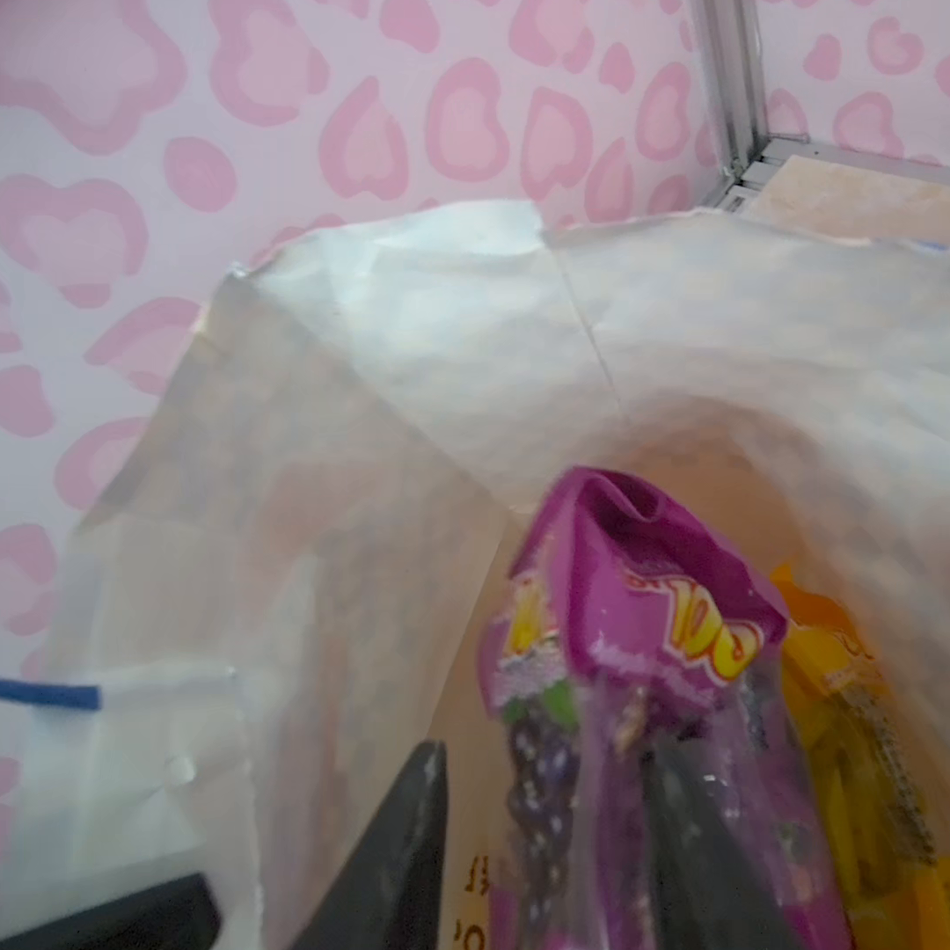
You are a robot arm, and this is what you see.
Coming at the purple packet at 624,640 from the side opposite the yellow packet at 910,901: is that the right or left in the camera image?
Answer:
Left
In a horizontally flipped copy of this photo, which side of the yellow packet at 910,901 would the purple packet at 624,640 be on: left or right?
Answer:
Right
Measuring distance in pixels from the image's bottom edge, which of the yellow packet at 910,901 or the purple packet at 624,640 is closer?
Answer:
The yellow packet
